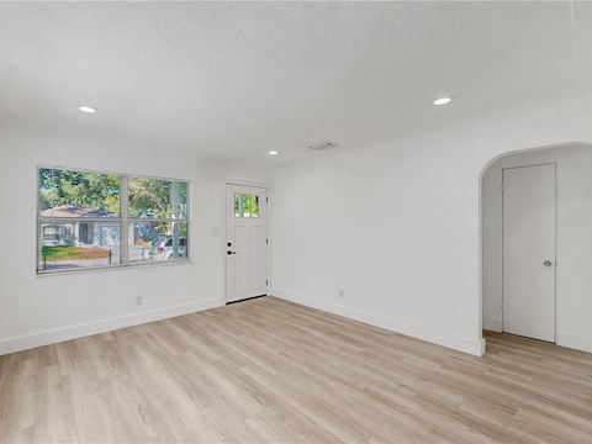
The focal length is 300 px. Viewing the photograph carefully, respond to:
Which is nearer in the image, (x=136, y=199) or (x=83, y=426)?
(x=83, y=426)

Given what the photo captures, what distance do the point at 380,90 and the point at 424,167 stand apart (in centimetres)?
151

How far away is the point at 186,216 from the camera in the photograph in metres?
4.46

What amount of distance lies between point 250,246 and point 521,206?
12.5 ft

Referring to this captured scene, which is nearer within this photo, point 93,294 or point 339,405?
point 339,405

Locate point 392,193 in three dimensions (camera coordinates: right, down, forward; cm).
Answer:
(121, -38, 401)

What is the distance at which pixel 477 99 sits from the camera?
2.79 metres

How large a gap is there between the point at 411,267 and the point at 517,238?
4.25ft

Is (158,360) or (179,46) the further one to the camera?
(158,360)

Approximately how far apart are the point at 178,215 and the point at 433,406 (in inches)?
149

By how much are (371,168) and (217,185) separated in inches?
93.6

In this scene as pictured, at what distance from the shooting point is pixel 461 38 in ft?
6.15

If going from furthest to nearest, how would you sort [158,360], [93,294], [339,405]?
1. [93,294]
2. [158,360]
3. [339,405]

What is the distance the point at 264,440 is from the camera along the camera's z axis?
1.87 metres

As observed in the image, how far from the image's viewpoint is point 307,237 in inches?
198

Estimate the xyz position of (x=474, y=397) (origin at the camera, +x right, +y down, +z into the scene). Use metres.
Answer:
(1.36, 1.36, 2.49)

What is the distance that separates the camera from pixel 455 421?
7.17 ft

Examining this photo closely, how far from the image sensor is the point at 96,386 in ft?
7.64

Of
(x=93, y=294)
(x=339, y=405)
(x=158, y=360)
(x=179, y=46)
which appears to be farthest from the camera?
(x=93, y=294)

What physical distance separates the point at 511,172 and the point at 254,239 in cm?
377

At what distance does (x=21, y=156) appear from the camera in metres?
2.95

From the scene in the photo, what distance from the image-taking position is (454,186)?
350cm

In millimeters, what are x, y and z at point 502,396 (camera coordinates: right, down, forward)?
(1584, 1360, 2524)
